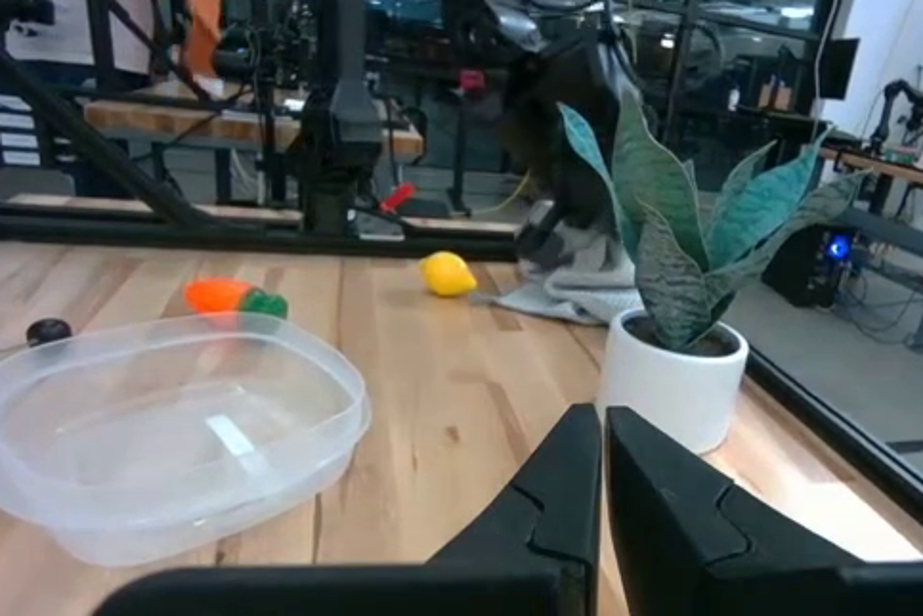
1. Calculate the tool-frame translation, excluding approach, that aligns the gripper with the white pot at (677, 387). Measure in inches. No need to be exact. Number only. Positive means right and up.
3, -5
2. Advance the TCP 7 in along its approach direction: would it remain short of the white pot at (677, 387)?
Yes
